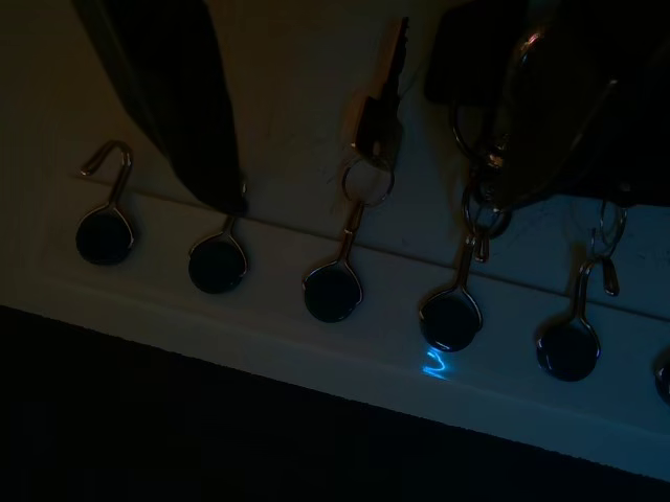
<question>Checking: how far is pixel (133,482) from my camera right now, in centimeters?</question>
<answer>about 14.5 cm</answer>
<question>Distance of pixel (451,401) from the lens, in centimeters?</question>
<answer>about 13.7 cm</answer>
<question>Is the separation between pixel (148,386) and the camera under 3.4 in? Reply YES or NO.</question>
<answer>NO</answer>
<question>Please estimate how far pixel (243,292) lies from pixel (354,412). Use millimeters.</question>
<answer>about 55 mm</answer>
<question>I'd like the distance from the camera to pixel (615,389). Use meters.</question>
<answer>about 0.134 m</answer>
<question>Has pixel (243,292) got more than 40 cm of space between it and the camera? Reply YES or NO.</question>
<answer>NO</answer>
